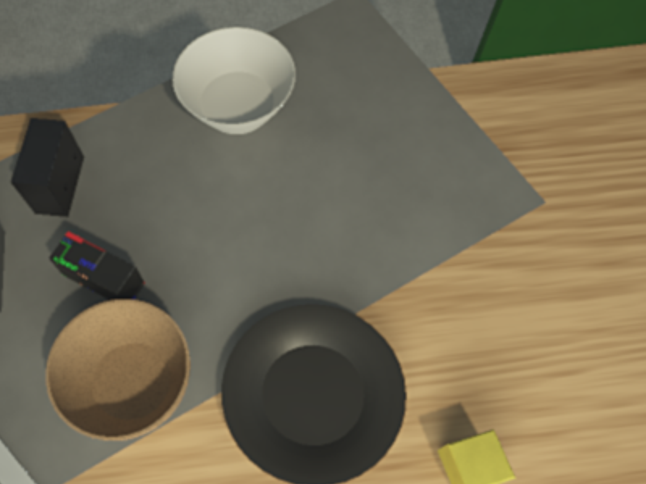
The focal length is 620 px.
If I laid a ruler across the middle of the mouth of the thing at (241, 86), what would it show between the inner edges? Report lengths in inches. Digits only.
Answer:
4.3
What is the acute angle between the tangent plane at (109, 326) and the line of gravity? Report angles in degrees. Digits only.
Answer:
28
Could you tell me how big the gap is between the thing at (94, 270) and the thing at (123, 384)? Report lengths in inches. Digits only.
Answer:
0.4
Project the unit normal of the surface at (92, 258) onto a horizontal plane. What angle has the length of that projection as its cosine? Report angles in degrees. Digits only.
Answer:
90
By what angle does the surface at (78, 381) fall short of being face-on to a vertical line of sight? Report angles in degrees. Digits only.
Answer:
56
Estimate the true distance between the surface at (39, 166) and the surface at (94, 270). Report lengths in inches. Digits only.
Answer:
4.1
